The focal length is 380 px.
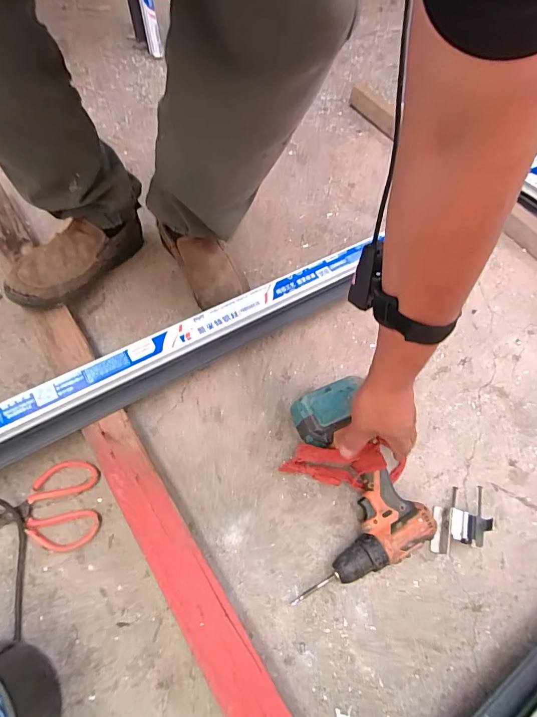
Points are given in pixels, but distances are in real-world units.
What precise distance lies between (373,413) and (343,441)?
69 mm

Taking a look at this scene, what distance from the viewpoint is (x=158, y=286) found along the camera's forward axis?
69.8cm

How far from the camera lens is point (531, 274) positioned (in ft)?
2.573

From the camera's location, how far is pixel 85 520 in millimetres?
536

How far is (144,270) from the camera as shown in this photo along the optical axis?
70.8 cm

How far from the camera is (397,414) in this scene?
1.303 ft

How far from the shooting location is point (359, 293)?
383mm

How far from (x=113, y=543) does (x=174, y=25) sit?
0.641m

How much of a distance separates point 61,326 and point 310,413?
420 millimetres

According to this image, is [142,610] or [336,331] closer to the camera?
[142,610]

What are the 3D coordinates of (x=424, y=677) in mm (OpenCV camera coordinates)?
(203, 416, 491)

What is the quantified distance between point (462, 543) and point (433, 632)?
0.397ft

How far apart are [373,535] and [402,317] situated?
1.071ft

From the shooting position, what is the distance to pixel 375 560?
1.596 feet

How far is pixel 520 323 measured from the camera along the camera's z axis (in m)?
0.714

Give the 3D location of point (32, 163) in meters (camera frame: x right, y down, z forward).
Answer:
(-0.288, -0.237, 0.458)

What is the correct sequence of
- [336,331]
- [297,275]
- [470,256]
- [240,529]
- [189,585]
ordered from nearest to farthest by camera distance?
[470,256] < [189,585] < [240,529] < [297,275] < [336,331]

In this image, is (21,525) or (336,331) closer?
(21,525)

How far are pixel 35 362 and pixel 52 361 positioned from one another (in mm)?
69

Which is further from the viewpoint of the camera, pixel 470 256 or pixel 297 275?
pixel 297 275

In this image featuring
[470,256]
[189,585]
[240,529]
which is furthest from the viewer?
[240,529]

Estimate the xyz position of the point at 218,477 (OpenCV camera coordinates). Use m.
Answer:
(-0.075, 0.178, 0.564)

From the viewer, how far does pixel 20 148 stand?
0.441 metres
